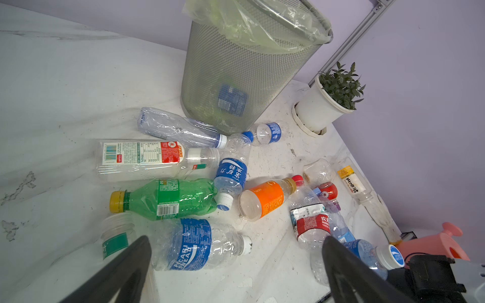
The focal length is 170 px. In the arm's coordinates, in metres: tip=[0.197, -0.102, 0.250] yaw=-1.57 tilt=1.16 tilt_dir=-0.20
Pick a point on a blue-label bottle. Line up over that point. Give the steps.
Blue-label bottle: at (188, 244)
Spot straight below the gripper: (171, 273)
Offset right in the picture ≈ 0.008 m
Offset up in the picture ≈ 0.030 m
Picture right, in the arm's axes = (cos(yaw), sin(yaw)) = (cos(-1.57), sin(-1.57)) = (0.001, -1.000)
Picture up, in the arm's axes = (-sin(yaw), cos(yaw)) = (1.000, 0.001)
Move = offset right × picture right + offset up × picture up = 0.008 × (0.001, -1.000) + 0.030 × (1.000, 0.001) = (0.030, -0.008) m
Goal = tip + move = (0.197, -0.102) + (0.030, -0.008) = (0.227, -0.110) m
Distance to move = √(0.030² + (-0.008)²) = 0.031 m
Lined up to begin with (within 0.02 m)? 0.031 ≥ 0.02, so no
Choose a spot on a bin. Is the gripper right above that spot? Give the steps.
Bin: at (236, 78)
Spot straight below the gripper: (171, 273)
Offset right in the picture ≈ 0.030 m
Offset up in the picture ≈ 0.263 m
Picture right, in the arm's axes = (cos(yaw), sin(yaw)) = (cos(-1.57), sin(-1.57)) = (0.001, -1.000)
Picture up, in the arm's axes = (-sin(yaw), cos(yaw)) = (1.000, 0.001)
Move = offset right × picture right + offset up × picture up = 0.030 × (0.001, -1.000) + 0.263 × (1.000, 0.001) = (0.263, -0.030) m
Goal = tip + move = (0.197, -0.102) + (0.263, -0.030) = (0.460, -0.132) m
Distance to move = √(0.263² + (-0.030)²) = 0.265 m
Lined up (within 0.02 m)? 0.265 ≥ 0.02, so no
